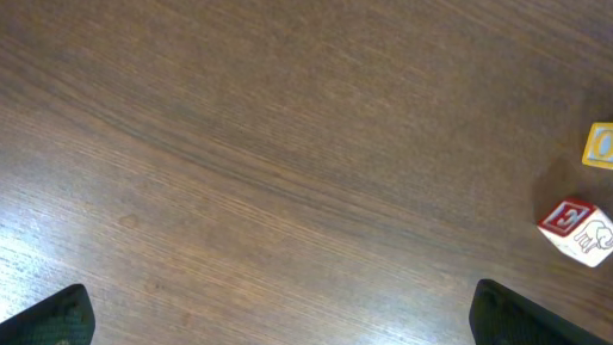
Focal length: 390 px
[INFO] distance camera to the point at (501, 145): 28.4 centimetres
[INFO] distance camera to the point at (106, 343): 28.3 centimetres
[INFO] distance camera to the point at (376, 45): 26.6 centimetres
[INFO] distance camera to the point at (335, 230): 28.4 centimetres
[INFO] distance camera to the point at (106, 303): 27.8 centimetres
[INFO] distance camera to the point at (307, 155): 27.4 centimetres
